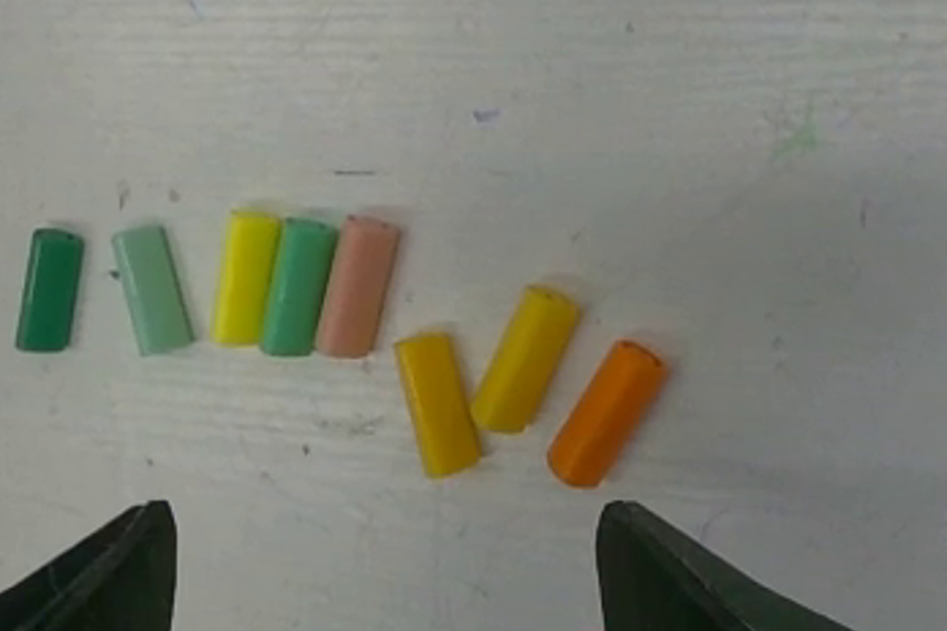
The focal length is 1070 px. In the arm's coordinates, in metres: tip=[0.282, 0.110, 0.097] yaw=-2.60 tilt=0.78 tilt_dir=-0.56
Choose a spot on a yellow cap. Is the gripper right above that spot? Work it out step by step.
Yellow cap: at (532, 346)
Where the gripper would land: (545, 362)
Gap right in the picture ~ -0.003 m
Gap up in the picture ~ 0.003 m
Picture right, in the arm's axes = (cos(yaw), sin(yaw)) = (cos(-2.60), sin(-2.60)) = (-0.857, -0.516)
Picture up, in the arm's axes = (-sin(yaw), cos(yaw)) = (0.516, -0.857)
Move = gap right * picture right + gap up * picture up = -0.003 * (-0.857, -0.516) + 0.003 * (0.516, -0.857) = (0.004, -0.001) m
New position = tip + move = (0.282, 0.110) + (0.004, -0.001) = (0.286, 0.109) m
Length of the move = sqrt(0.004**2 + (-0.001)**2) = 0.004 m
Lined up (within 0.02 m)? 0.004 < 0.02, so yes
